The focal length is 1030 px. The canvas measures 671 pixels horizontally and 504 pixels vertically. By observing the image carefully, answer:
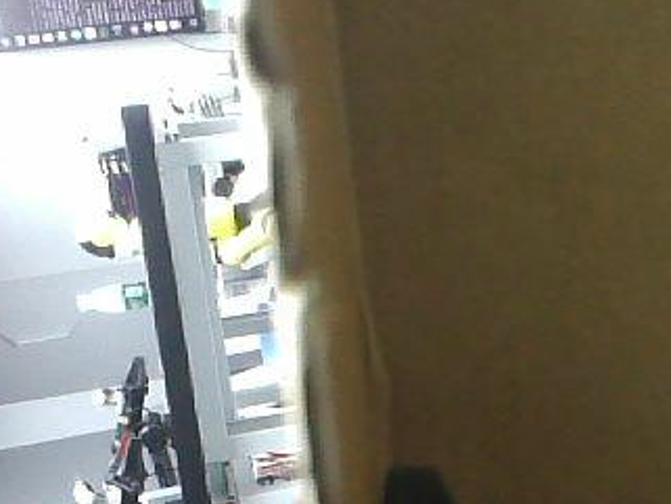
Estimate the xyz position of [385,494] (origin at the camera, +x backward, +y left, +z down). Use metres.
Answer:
(-0.108, -0.005, 0.026)

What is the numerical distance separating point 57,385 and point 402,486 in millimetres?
5015

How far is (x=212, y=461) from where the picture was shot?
195.7cm

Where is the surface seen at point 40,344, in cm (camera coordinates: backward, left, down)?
(-484.5, 136.4, 42.9)

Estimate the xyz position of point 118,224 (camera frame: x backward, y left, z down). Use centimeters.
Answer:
(-290.2, 60.4, -7.5)

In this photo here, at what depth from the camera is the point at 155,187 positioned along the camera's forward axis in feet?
5.914

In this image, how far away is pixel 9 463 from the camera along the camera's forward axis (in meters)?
4.791

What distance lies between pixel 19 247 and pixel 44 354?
1.707 feet

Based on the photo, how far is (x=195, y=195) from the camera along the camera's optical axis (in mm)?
1853

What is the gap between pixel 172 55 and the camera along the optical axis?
472.1 centimetres

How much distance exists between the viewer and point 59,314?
15.867 ft

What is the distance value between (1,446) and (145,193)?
3.478 metres

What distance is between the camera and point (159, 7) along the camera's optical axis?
15.331 feet

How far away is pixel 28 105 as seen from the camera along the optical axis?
15.120ft

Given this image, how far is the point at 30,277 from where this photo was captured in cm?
476.5
